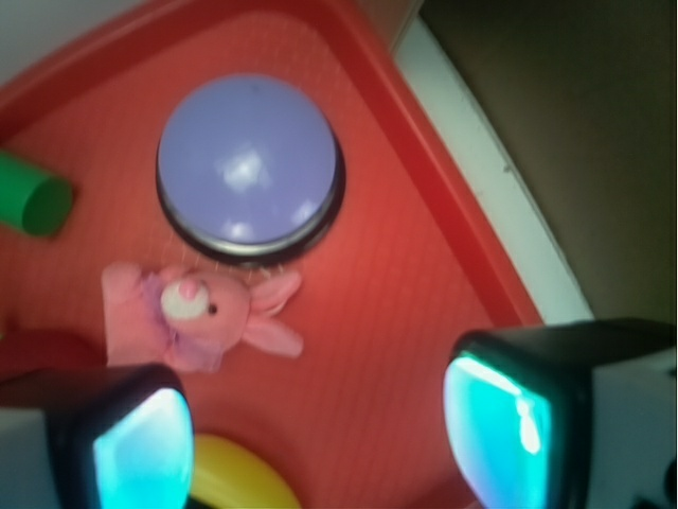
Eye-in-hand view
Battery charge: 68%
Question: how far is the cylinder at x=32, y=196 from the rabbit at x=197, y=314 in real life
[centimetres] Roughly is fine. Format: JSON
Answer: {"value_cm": 9}

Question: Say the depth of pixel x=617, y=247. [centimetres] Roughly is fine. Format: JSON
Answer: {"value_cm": 16}

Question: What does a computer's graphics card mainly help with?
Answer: drawing images on the screen

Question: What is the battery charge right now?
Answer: The battery charge is 68%.

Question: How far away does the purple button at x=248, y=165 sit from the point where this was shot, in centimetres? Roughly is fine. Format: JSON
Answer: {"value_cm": 13}

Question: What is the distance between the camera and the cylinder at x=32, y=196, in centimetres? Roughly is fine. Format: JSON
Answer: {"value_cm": 14}

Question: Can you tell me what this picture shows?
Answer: A gripper is over a red tray holding a purple dome button, a pink toy rabbit, a green cylinder and a few partly hidden objects.

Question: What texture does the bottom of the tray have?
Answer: a fine woven-looking grid

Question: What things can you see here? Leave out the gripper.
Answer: tray, purple button, pink rabbit, green cylinder, yellow object, dark red object

